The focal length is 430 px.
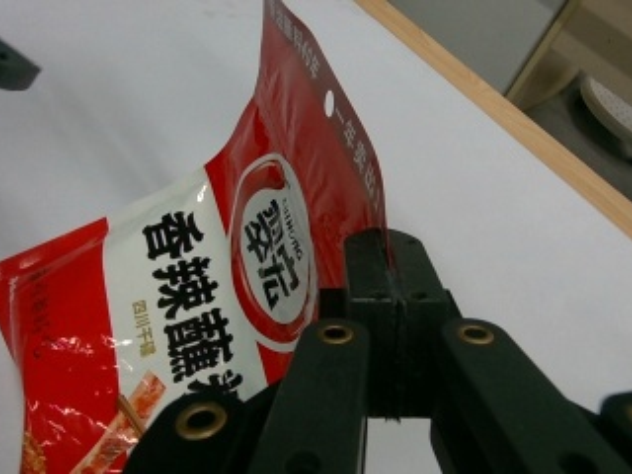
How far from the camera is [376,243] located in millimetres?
106

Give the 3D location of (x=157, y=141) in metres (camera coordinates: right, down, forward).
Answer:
(-0.111, -0.067, 0.307)

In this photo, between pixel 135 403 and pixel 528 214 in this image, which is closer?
pixel 135 403

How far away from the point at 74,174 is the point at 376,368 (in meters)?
0.263

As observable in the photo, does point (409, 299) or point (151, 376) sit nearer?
point (409, 299)

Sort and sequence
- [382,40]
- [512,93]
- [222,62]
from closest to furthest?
[222,62] < [382,40] < [512,93]

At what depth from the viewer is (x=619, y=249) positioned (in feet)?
1.141

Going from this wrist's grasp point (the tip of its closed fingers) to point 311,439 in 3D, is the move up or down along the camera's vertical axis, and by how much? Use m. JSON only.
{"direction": "down", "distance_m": 0.017}

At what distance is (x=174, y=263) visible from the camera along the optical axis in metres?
0.214

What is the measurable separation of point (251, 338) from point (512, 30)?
1471 mm

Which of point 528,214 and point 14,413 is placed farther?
point 528,214

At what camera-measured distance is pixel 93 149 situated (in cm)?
29.1

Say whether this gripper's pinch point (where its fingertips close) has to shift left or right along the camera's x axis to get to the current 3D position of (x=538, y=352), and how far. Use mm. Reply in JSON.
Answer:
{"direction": "right", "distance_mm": 130}

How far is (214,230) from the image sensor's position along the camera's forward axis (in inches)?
8.59

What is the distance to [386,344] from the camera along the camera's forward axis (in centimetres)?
8.0

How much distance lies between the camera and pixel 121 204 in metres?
0.271

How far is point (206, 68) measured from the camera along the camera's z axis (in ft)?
1.208

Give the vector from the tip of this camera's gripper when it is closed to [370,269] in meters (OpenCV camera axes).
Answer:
(-0.004, 0.000, -0.022)

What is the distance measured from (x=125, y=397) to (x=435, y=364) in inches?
6.25

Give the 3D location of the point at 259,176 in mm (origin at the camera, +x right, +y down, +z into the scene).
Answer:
(-24, -26, 189)

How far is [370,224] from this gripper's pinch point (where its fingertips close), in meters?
0.010

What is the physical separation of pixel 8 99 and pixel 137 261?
0.179m

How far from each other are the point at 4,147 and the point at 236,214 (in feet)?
0.581

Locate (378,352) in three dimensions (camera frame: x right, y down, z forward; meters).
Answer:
(0.012, 0.022, 0.079)

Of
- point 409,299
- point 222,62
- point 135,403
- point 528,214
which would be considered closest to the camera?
point 409,299

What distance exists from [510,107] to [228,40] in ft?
1.043

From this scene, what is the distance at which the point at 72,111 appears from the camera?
306 mm
